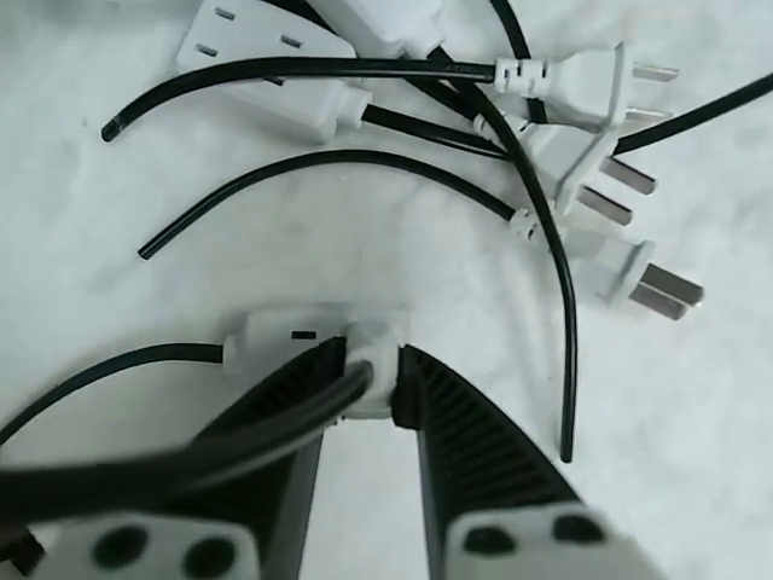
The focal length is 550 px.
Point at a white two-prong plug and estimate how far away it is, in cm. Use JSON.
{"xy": [570, 156], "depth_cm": 15.4}
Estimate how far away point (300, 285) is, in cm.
17.2
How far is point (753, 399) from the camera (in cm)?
15.6
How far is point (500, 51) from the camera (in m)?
0.174
